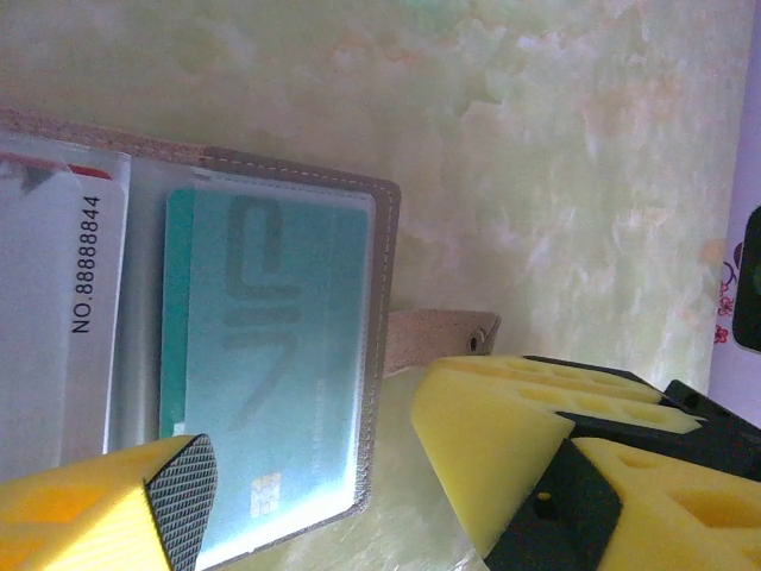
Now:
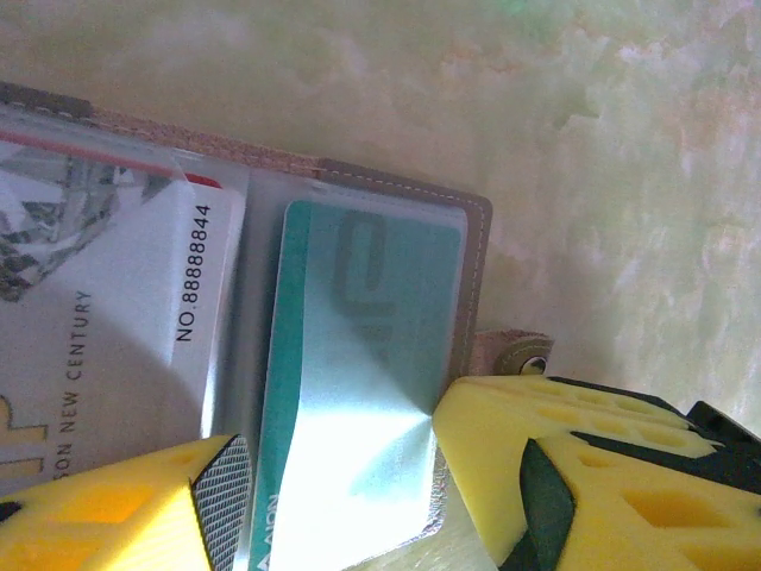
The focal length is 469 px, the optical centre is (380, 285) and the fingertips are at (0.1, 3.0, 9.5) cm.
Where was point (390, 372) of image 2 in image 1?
[299, 353]
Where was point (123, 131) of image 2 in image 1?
out of view
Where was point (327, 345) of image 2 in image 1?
[225, 330]
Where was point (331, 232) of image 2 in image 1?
[219, 218]
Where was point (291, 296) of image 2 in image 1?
[181, 283]
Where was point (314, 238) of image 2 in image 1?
[200, 225]
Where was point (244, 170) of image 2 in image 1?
[124, 160]
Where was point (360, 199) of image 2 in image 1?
[251, 185]
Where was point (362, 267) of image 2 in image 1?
[258, 251]
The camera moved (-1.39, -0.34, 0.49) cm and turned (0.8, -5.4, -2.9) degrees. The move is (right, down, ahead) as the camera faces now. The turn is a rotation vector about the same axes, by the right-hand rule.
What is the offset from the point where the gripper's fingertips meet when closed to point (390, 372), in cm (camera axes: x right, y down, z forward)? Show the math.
In image 1: (299, 353)
Lens distortion: small
Corrected for the turn = (299, 353) rotated by (-0.8, 5.4, 2.9) degrees = (340, 356)
Shift in x = 340 - 390 = -50 px
Pixels from centre = 340 - 380 = -40 px
Depth = (focal length * move right - pixels from centre * move ahead) / shift = (469 * (-1.39) - (-40) * 0.49) / (-50) = (-651.91 - (-19.6)) / (-50) = -632.31 / (-50) = 12.6 cm
Right of the camera = (x - centre x) * depth / focal length = (390 - 380) * 12.6 / 469 = 0.3 cm
Down from the camera = (y - centre y) * depth / focal length = (372 - 285) * 12.6 / 469 = 2.3 cm
Offset = (right, down, depth) - fingertips = (0.3, 2.3, 12.6) - (0.1, 3.0, 9.5) = (0.2, -0.7, 3.1) cm
Is that point where the fingertips would close? no
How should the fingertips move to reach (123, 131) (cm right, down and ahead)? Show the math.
In image 1: out of view, so can't triangulate
Estimated depth ~ 8.3 cm
Right of the camera = (x - centre x) * depth / focal length = (123 - 380) * 8.3 / 469 = -4.5 cm
Down from the camera = (y - centre y) * depth / focal length = (131 - 285) * 8.3 / 469 = -2.7 cm
Offset = (right, down, depth) - fingertips = (-4.5, -2.7, 8.3) - (0.1, 3.0, 9.5) = (-4.6, -5.7, -1.2) cm
Is that point where the fingertips would close? no
